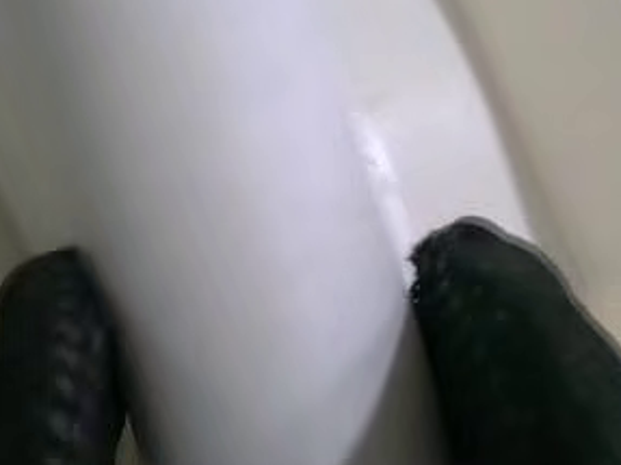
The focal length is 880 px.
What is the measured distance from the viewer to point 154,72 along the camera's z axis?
78 mm

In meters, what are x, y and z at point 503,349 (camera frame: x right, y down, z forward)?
(0.016, 0.010, 0.074)

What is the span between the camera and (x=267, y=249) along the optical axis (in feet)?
0.254

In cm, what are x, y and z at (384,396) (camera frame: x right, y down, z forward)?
(0.6, 1.5, 7.9)

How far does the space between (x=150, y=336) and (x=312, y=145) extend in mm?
23

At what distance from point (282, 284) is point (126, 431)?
21 mm

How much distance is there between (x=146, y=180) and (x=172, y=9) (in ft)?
0.050

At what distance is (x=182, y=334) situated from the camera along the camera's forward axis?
78mm

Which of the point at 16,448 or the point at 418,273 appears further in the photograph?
the point at 418,273

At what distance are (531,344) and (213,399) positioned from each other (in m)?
0.027

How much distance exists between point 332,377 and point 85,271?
2.6 cm

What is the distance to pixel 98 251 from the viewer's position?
0.269 ft

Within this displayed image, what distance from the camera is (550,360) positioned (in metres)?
0.071

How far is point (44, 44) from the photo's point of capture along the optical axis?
82 mm

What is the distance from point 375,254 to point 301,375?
1.4 cm

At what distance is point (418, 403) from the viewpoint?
8.1 centimetres

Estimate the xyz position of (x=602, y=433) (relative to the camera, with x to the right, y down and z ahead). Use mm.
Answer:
(20, 14, 64)

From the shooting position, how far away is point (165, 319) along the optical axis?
79 millimetres

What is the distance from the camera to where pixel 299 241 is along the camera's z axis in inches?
3.10
